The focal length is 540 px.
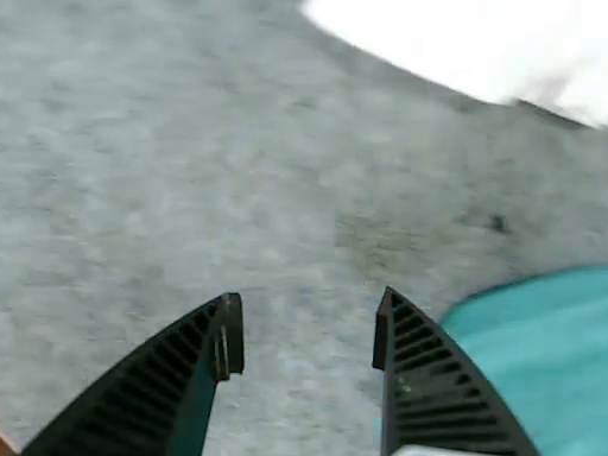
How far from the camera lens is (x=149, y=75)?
0.503 ft

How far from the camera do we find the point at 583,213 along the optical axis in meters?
0.187

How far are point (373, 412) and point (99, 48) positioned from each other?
0.177m

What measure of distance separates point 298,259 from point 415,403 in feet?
0.331

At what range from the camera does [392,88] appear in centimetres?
16.1

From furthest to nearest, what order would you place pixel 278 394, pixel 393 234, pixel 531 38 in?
1. pixel 278 394
2. pixel 393 234
3. pixel 531 38

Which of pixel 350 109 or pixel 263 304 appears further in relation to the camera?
pixel 263 304

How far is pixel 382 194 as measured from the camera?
0.178 meters

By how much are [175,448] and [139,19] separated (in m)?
0.113

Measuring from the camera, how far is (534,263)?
7.73 inches

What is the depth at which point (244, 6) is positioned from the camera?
0.478 ft

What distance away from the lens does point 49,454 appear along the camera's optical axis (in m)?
0.080

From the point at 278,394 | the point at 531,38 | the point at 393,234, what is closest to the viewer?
the point at 531,38

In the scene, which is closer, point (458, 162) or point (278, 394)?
point (458, 162)

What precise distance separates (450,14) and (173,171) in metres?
0.093

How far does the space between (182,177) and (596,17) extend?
127 mm

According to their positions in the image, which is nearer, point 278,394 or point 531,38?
point 531,38

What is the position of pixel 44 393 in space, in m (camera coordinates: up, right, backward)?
(-0.068, -0.106, -0.216)

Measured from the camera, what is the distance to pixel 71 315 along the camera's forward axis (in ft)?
0.643

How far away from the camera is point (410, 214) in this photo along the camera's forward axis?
18.3cm

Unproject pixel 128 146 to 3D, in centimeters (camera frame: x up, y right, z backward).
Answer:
(2.5, -5.4, -16.4)

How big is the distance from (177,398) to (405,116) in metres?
0.109

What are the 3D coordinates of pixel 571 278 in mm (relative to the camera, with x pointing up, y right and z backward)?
(-17, 93, -196)
